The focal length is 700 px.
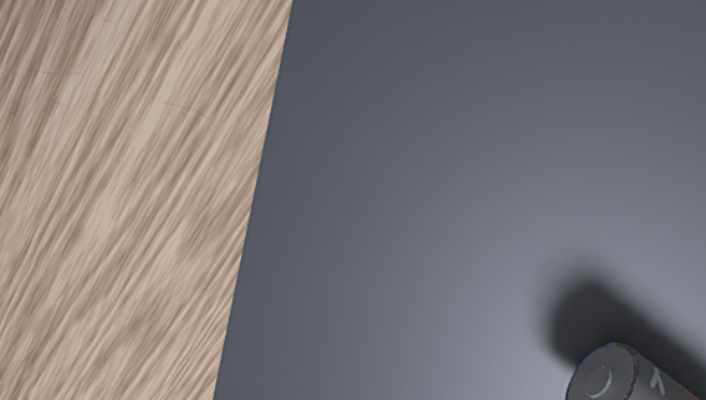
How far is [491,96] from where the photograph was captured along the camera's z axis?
0.691 ft

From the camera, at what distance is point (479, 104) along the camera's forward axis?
0.212 meters

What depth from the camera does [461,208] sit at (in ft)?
0.747

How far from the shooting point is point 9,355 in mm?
271

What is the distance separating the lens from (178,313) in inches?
10.09

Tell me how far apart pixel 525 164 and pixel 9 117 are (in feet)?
0.529

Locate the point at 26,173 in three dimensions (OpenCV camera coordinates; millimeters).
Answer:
(-105, -8, 236)

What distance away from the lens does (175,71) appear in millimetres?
217

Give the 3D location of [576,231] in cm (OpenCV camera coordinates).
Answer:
(7.4, 1.0, 22.8)

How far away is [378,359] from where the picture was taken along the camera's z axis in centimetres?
25.8

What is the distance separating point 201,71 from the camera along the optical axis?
216 mm

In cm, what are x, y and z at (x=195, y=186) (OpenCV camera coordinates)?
(-5.1, -0.4, 23.3)

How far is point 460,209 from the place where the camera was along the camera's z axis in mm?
228

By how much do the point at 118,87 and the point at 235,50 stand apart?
3.9cm
